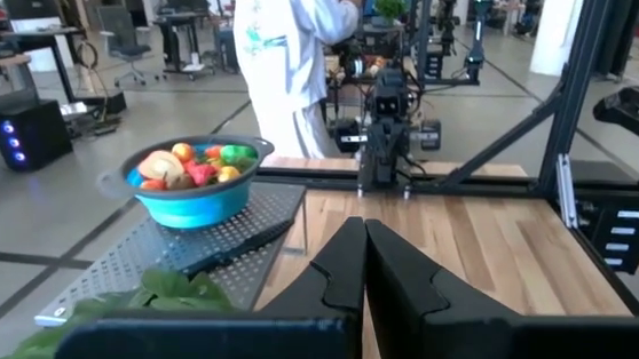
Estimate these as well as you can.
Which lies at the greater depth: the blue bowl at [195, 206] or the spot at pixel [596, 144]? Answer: The spot at pixel [596, 144].
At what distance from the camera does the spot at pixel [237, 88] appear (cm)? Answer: 512.9 cm.
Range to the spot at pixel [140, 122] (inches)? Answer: 160.3 in.
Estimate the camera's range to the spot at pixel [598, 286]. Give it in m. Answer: 0.573 m.
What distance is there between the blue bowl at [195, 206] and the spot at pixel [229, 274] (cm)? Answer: 10.5 cm.
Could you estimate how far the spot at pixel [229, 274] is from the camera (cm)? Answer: 43.6 cm.
